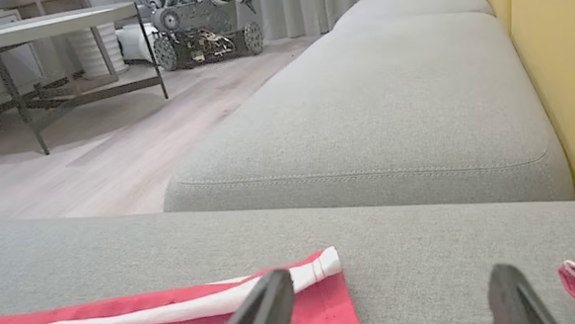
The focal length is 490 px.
quick q: the spot at <269, 173> farther from cam than the spot at <557, 192>? Reply YES or NO. Answer: YES.
what depth is the spot at <315, 287> at
(Unit: centimeters) Answer: I'd estimate 29.3cm.
77cm: is the spot at <456, 253> farther than that from the camera? Reply YES or NO. Answer: NO.
quick check: the spot at <435, 134> or the spot at <517, 25> closer to cam? Answer: The spot at <435, 134>, I think.
Distance between the spot at <269, 173> and the spot at <557, 192> please
(Unit: centimeters) Answer: 37.0cm or so.
What depth does the camera see the spot at <136, 33> at (centimeters)? Answer: Approximately 365.1cm.
